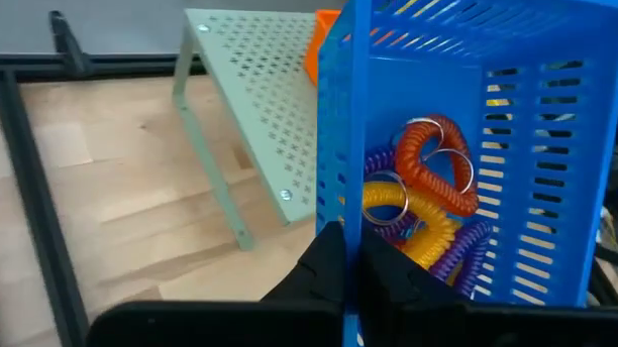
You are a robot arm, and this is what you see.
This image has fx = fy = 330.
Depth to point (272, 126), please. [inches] Maybe 11.3 in.
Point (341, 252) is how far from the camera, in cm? The camera is 8.1 cm from point (341, 252).
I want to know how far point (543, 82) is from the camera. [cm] About 16.0 cm.
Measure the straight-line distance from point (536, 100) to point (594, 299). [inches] Looks like 27.0 in.
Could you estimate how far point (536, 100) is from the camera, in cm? Maybe 16.3 cm.
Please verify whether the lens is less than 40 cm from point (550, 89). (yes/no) Yes
